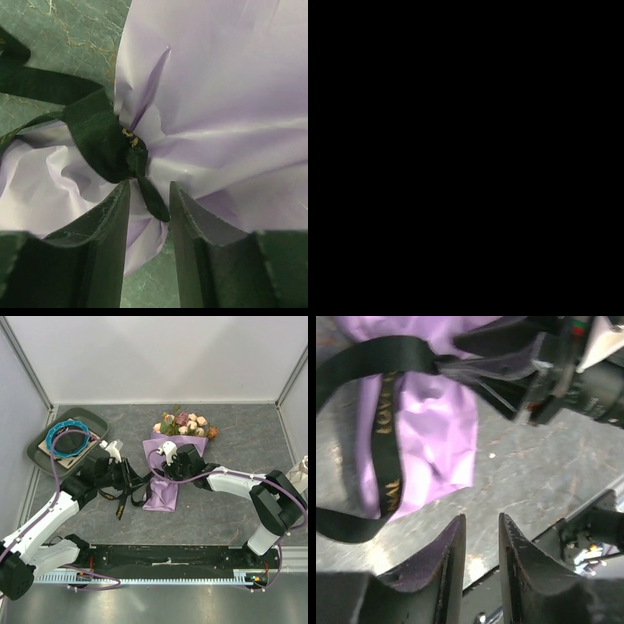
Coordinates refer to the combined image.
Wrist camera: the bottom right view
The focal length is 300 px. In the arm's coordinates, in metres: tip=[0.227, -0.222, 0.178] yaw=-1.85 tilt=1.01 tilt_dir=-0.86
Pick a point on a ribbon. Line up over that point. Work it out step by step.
Ribbon: pixel (382, 357)
Where the gripper would land: (375, 493)
Gap right in the picture ≈ -0.004 m
Gap up in the picture ≈ 0.106 m
Picture right, in the arm's axes = (cos(yaw), sin(yaw)) = (cos(-1.85), sin(-1.85)) = (-0.276, -0.961)
Picture up, in the arm's axes = (-sin(yaw), cos(yaw)) = (0.961, -0.276)
Move = gap right × picture right + gap up × picture up = -0.004 × (-0.276, -0.961) + 0.106 × (0.961, -0.276) = (0.103, -0.025) m
New position = tip + move = (0.227, -0.222) + (0.103, -0.025) = (0.330, -0.247) m
Distance to move = √(0.103² + (-0.025)²) = 0.106 m
Lined up already (within 0.02 m)? 0.106 ≥ 0.02, so no
